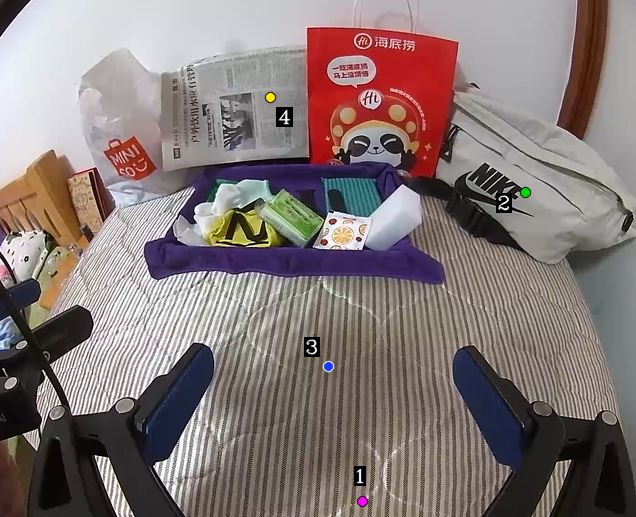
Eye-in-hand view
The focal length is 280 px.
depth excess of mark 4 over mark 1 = 0.230 m
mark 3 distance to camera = 0.272 m
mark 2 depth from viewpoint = 0.320 m
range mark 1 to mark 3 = 0.143 m
